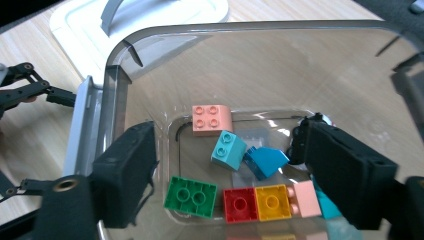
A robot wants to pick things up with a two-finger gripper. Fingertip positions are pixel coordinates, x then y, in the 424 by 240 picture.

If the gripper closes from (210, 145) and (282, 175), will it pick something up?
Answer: Yes

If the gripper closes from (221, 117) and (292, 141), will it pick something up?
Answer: No

